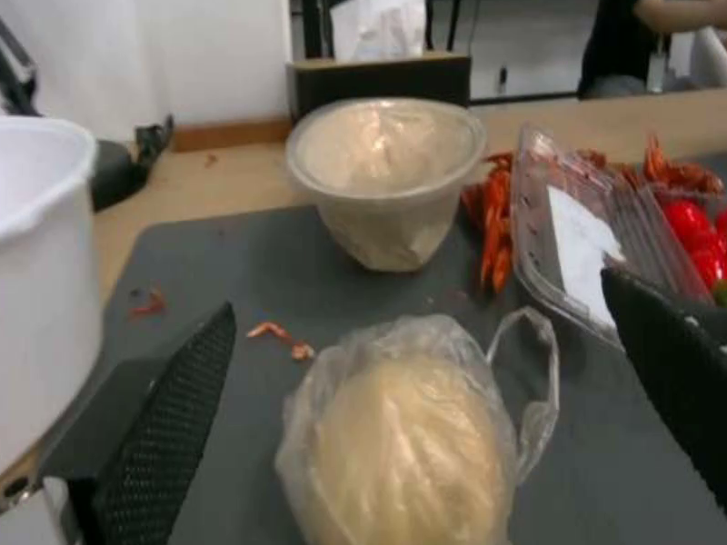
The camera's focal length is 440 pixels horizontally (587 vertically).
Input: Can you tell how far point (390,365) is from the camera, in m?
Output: Around 0.17 m.
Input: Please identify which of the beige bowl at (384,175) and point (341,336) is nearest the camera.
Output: Point (341,336).
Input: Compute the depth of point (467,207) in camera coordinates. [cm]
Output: Around 38 cm.
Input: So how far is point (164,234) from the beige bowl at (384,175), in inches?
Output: Around 8 in.
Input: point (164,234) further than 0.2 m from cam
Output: Yep.
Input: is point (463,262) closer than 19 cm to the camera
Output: Nope.
